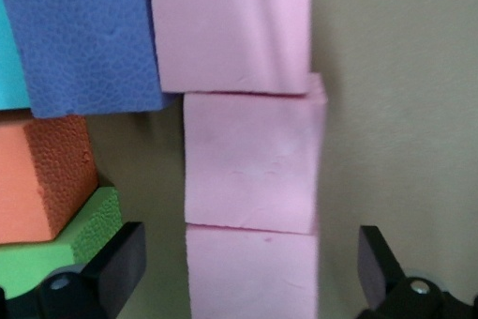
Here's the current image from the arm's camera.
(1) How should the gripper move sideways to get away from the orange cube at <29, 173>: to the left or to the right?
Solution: right
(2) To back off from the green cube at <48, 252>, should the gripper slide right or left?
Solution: right
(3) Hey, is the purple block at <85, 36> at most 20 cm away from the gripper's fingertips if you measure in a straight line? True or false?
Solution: true
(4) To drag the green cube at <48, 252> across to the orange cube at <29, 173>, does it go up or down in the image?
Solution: up
